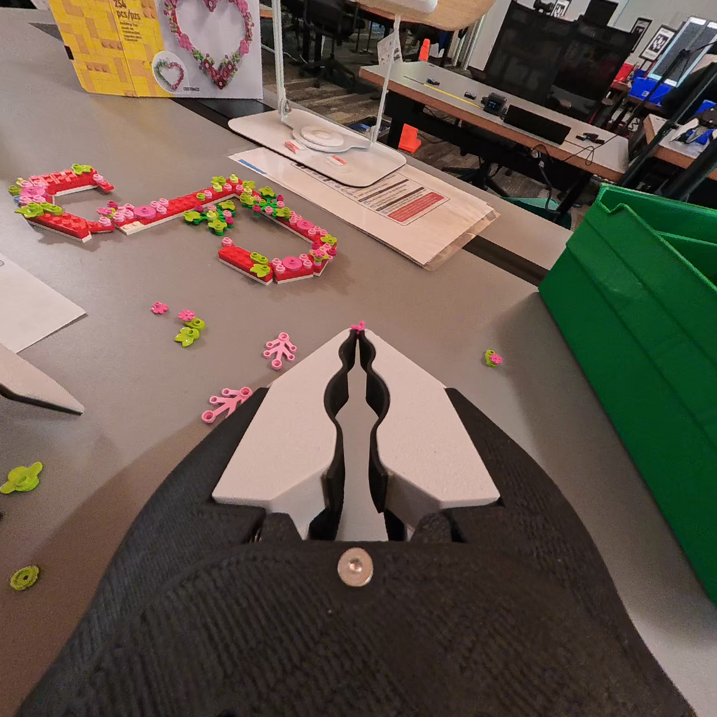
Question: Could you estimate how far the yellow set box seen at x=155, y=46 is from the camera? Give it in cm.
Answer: Its depth is about 39.2 cm.

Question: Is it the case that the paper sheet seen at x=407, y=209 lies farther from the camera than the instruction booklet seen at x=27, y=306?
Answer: yep

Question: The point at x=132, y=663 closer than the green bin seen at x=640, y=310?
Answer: yep

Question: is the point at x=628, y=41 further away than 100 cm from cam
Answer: yep

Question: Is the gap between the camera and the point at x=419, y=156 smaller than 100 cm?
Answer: nope

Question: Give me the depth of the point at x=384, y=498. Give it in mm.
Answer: Around 74 mm.

